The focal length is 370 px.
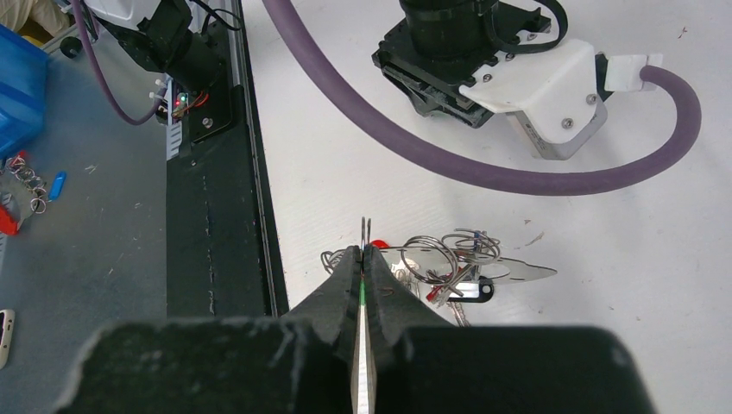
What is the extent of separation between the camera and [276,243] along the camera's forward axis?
39.6cm

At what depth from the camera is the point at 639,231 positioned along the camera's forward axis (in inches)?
10.88

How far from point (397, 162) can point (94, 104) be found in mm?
560

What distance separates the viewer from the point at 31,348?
0.488 metres

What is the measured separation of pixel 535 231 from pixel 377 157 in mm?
165

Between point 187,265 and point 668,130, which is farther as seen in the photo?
point 187,265

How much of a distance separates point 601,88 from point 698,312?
0.566 ft

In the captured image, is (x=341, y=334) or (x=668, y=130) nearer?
(x=341, y=334)

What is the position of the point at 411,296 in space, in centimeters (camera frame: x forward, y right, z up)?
(9.4, 1.1, -2.2)

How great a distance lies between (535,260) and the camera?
0.972 feet

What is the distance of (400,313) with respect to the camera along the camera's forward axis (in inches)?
3.23

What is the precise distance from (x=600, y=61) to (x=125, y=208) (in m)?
0.553

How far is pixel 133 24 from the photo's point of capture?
398mm

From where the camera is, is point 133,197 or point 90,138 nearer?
point 133,197

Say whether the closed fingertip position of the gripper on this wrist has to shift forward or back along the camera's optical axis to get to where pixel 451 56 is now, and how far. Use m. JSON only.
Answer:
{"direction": "forward", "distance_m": 0.077}

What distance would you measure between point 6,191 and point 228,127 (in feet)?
1.525

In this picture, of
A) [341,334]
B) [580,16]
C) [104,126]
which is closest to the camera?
[341,334]

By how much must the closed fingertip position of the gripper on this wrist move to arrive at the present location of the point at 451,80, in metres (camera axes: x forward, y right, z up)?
(0.075, 0.052, 0.096)

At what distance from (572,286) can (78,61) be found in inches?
34.11

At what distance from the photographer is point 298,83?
0.456 meters

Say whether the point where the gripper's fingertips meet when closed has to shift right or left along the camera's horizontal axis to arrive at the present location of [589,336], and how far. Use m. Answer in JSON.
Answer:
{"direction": "right", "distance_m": 0.021}

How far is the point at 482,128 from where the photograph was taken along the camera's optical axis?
1.143 ft

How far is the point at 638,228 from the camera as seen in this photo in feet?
0.909

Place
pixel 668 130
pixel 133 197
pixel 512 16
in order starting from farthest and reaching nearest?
pixel 133 197, pixel 668 130, pixel 512 16

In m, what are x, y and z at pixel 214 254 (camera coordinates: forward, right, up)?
(0.420, -0.172, -0.051)

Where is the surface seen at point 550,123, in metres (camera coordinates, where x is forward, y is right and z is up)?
(0.195, 0.097, 0.046)

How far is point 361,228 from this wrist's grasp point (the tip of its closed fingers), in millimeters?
212
